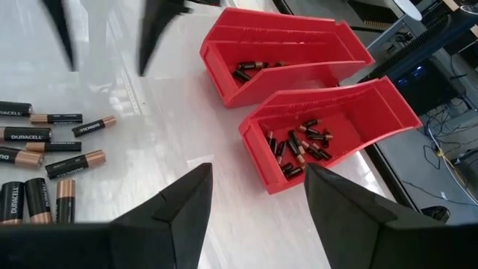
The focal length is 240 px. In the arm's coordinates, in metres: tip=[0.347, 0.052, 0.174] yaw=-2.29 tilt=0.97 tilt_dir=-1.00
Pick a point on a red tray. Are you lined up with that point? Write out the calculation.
Red tray: at (316, 44)
Going straight down, the gripper lands at: (181, 234)
Gap right in the picture ≈ 0.215 m
Gap up in the picture ≈ 0.361 m
Picture right, in the arm's axes = (cos(yaw), sin(yaw)) = (cos(-2.29), sin(-2.29)) = (-0.659, -0.752)
Picture up, in the arm's axes = (-sin(yaw), cos(yaw)) = (0.752, -0.659)
Move = gap right * picture right + gap up * picture up = 0.215 * (-0.659, -0.752) + 0.361 * (0.752, -0.659) = (0.130, -0.400) m
Goal = tip + move = (0.347, 0.052) + (0.130, -0.400) = (0.477, -0.348) m
Distance to move = sqrt(0.130^2 + (-0.400)^2) = 0.421 m
Lined up (within 0.02 m)? 0.421 >= 0.02, so no
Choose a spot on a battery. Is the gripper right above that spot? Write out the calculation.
Battery: at (12, 134)
Going straight down, the gripper lands at: (181, 234)
Gap right in the picture ≈ -0.167 m
Gap up in the picture ≈ 0.071 m
Picture right, in the arm's axes = (cos(yaw), sin(yaw)) = (cos(-2.29), sin(-2.29)) = (-0.659, -0.752)
Picture up, in the arm's axes = (-sin(yaw), cos(yaw)) = (0.752, -0.659)
Move = gap right * picture right + gap up * picture up = -0.167 * (-0.659, -0.752) + 0.071 * (0.752, -0.659) = (0.163, 0.079) m
Goal = tip + move = (0.347, 0.052) + (0.163, 0.079) = (0.510, 0.131) m
Distance to move = sqrt(0.163^2 + 0.079^2) = 0.181 m
Lined up (within 0.02 m)? 0.181 >= 0.02, so no
